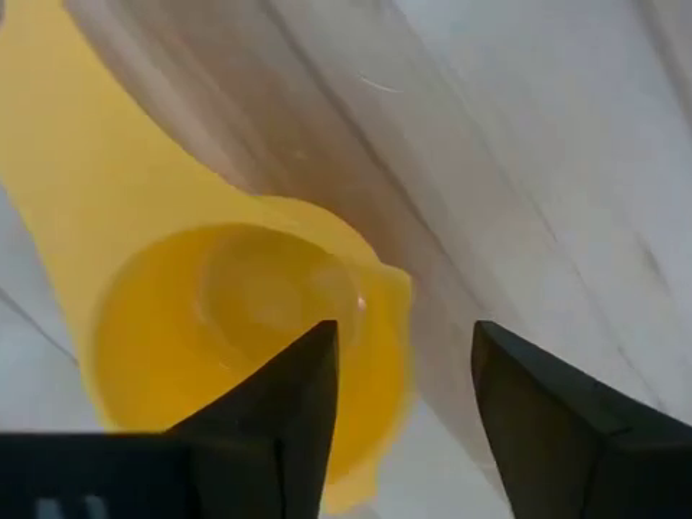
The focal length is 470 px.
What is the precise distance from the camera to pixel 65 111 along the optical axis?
9.5 cm

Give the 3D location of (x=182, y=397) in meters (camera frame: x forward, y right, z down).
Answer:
(0.130, -0.044, 0.038)

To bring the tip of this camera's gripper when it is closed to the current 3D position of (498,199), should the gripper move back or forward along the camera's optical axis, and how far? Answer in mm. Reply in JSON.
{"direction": "forward", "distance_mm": 26}

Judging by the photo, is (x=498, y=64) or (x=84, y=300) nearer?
(x=84, y=300)

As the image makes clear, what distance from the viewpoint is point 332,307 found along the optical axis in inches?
5.55

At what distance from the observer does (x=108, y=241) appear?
99 mm

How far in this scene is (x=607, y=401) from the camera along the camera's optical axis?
0.067m

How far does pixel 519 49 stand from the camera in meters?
0.122

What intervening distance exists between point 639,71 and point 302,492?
130mm

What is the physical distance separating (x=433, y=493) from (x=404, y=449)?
2.3 cm

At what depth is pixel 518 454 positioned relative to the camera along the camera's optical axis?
8.0 centimetres

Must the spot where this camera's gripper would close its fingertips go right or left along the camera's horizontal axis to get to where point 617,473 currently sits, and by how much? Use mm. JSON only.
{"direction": "right", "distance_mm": 17}

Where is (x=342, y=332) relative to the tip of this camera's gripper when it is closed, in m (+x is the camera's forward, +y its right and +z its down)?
(0.033, -0.016, 0.002)

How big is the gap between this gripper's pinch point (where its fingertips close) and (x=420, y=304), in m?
0.039

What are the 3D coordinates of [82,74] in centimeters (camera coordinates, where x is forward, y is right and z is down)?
(9.5, -5.2, -3.7)

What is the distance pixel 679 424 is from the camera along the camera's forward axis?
0.061 metres

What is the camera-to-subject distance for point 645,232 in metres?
0.136

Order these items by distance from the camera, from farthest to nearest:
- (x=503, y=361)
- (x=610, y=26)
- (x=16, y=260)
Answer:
(x=16, y=260)
(x=610, y=26)
(x=503, y=361)

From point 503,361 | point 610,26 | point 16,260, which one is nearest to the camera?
point 503,361

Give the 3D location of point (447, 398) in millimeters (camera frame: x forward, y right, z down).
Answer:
(157, 34, 47)

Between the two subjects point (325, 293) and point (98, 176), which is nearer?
point (98, 176)

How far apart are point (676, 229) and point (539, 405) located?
0.320 ft

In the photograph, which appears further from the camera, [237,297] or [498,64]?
[237,297]

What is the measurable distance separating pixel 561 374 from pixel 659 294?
89 mm

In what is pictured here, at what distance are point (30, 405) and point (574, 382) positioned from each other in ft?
0.576

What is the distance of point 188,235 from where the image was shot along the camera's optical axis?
0.347 ft

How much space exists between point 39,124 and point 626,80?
14.0 centimetres
